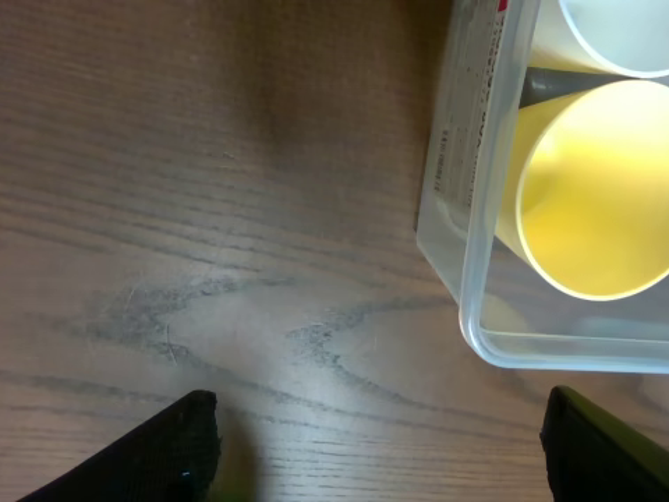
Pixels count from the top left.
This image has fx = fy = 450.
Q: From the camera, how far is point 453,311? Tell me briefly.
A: Measured from the camera, point 453,311 is 252 millimeters away.
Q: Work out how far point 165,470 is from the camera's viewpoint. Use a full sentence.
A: The distance between the camera and point 165,470 comes out to 77 millimeters.
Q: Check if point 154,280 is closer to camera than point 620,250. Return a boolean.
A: False
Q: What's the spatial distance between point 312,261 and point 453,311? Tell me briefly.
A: The straight-line distance between point 312,261 and point 453,311 is 85 millimeters.
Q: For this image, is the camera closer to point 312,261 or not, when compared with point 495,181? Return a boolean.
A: False
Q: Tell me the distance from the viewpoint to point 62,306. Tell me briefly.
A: Point 62,306 has a depth from the camera of 227 millimeters.
